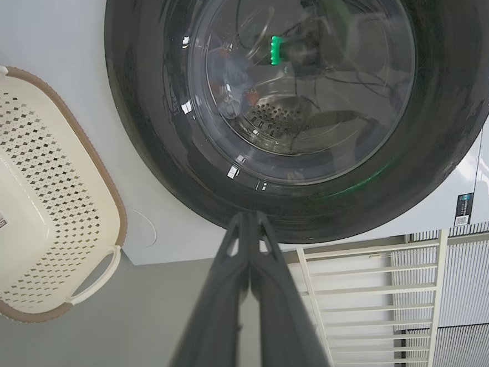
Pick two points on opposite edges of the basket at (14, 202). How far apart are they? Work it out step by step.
Physical size: about 28.9 cm
Endpoints: (14, 68), (14, 318)
Apparent size = 318 - 68 = 250 px
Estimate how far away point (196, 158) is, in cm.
38.7
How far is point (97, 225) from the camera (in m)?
0.443
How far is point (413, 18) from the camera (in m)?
0.291
